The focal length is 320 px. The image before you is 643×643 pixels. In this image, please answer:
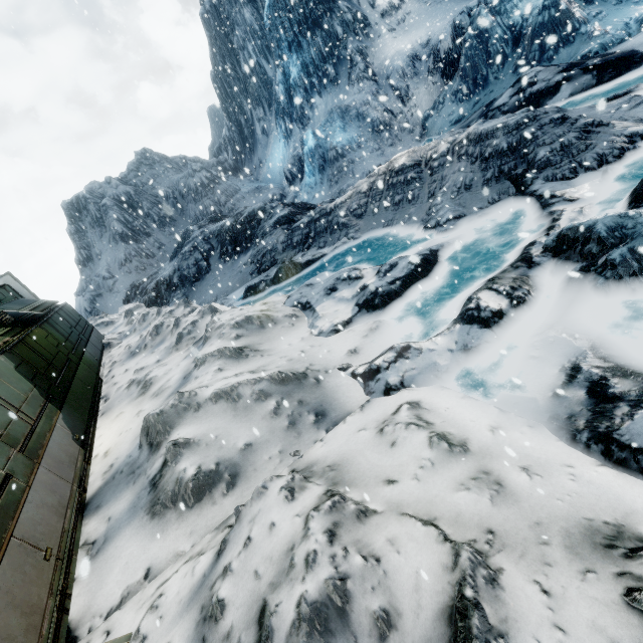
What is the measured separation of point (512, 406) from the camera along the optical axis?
4375 mm

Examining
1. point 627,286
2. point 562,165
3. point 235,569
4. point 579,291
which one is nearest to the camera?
point 235,569

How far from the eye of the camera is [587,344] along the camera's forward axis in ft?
14.7

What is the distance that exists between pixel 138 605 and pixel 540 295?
24.4 ft

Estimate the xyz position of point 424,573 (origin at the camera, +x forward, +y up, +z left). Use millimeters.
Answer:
(2570, -2012, -823)

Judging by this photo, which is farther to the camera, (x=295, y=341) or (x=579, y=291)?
(x=295, y=341)

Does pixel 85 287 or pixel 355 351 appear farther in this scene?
pixel 85 287

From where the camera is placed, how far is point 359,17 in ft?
90.5

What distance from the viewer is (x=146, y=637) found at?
11.0 ft

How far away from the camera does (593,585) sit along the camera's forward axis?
87.7 inches

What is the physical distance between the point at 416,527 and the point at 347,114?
25.6m

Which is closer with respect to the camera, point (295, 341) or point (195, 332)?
point (295, 341)

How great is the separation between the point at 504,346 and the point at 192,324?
1046 centimetres

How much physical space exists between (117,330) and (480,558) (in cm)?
2242

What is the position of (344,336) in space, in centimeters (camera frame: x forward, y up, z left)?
(766, -35, -54)

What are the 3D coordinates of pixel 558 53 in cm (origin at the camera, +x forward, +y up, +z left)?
(1616, 1346, -1189)

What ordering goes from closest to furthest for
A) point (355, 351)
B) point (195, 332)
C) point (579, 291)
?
point (579, 291)
point (355, 351)
point (195, 332)

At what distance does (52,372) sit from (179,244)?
761 inches

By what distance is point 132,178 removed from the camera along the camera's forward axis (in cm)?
3462

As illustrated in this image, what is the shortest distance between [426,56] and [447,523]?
28993 millimetres

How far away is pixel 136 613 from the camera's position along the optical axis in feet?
12.4

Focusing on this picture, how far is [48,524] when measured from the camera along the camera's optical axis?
16.3 feet

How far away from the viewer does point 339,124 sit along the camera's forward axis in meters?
22.5
